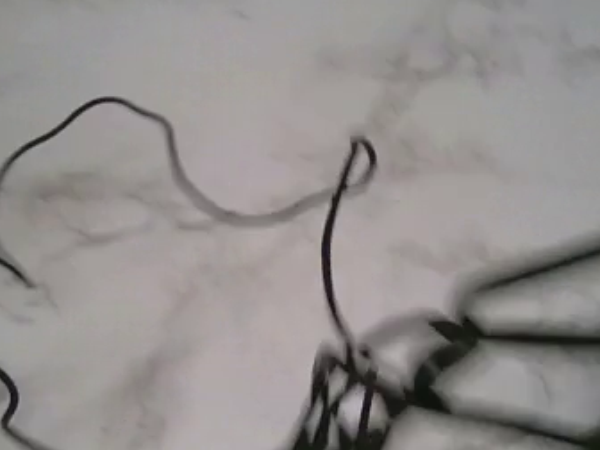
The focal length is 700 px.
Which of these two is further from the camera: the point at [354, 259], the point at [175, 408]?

The point at [354, 259].

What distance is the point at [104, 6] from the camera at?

28.5 cm.

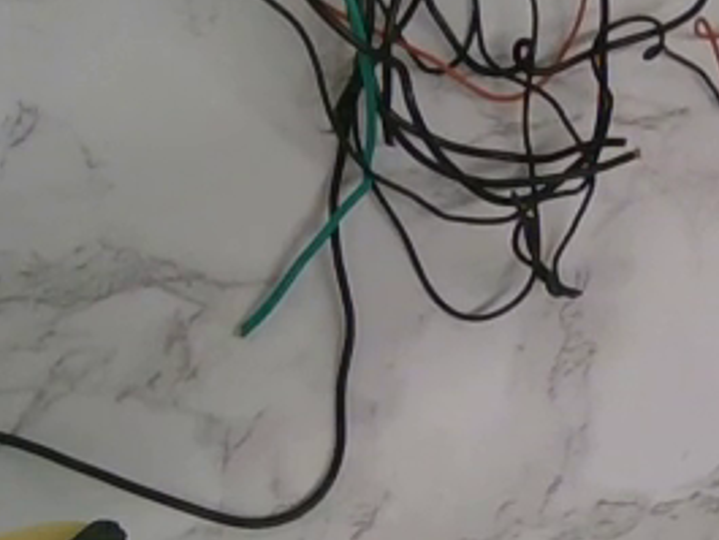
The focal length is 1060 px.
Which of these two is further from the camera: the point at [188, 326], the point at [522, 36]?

The point at [522, 36].

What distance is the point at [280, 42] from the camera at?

32.3 cm.

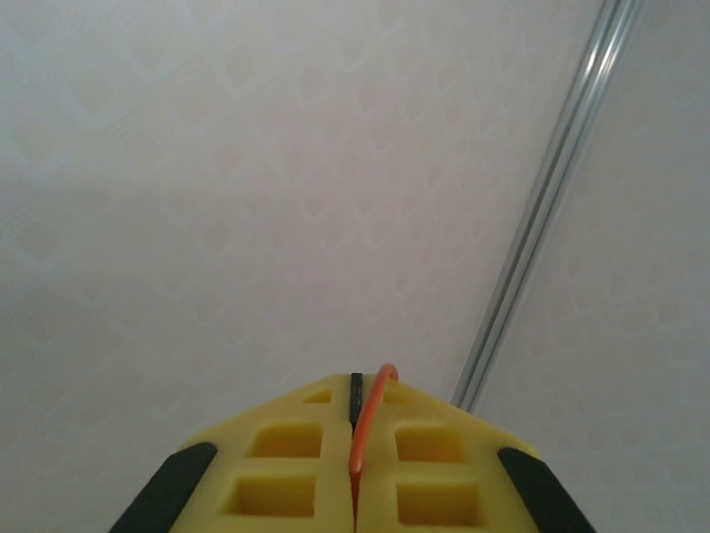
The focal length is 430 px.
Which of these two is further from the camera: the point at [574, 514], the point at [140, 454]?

The point at [140, 454].

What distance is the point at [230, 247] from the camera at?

39.1 cm.

